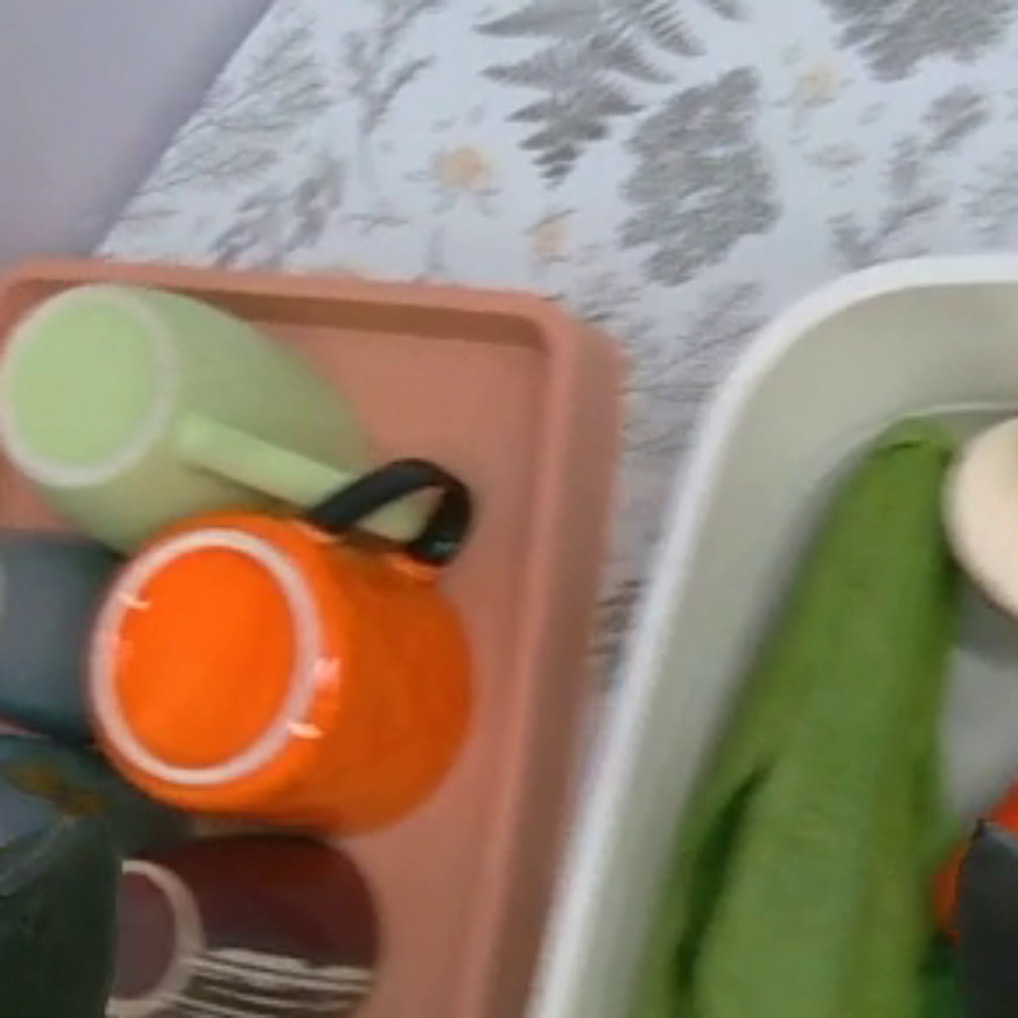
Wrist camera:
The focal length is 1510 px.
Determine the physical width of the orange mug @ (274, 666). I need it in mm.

About 108 millimeters across.

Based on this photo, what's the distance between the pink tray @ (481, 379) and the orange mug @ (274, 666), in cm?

Around 13.8 centimeters, point to point.

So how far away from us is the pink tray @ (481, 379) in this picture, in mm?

The pink tray @ (481, 379) sits about 485 millimeters away.

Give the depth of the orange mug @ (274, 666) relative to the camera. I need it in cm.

I'd estimate 39.7 centimeters.

